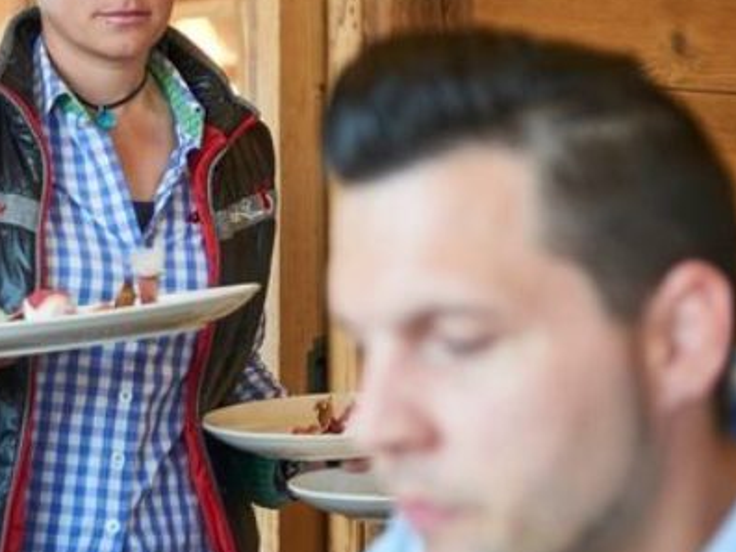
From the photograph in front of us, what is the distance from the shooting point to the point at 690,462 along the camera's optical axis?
1.42 m

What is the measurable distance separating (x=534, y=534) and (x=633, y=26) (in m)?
2.78

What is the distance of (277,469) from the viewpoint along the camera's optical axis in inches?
109

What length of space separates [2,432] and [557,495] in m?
1.32

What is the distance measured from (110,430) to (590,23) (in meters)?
1.63

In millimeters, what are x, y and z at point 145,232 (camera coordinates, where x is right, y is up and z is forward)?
(-238, 46, 2708)

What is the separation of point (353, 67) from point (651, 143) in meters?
0.18

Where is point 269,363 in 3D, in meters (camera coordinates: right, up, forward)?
(-0.14, -0.13, 3.74)

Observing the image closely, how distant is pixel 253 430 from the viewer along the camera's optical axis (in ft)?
8.95

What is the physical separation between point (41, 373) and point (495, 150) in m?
1.32

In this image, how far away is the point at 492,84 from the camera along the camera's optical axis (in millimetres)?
1369

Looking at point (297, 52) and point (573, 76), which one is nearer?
point (573, 76)

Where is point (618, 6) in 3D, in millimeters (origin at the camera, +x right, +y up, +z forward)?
(393, 425, 4035)

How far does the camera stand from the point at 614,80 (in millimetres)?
1375

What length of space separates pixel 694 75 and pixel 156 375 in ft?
5.64

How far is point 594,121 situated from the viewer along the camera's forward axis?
1354mm

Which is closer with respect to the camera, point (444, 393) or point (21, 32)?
point (444, 393)

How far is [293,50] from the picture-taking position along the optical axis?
150 inches

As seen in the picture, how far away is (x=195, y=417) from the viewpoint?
106 inches

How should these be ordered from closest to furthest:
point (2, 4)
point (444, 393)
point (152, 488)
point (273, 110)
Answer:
point (444, 393) → point (152, 488) → point (273, 110) → point (2, 4)

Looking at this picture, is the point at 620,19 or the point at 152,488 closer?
the point at 152,488

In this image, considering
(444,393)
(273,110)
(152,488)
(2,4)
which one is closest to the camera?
(444,393)

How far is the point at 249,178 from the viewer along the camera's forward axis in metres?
2.80
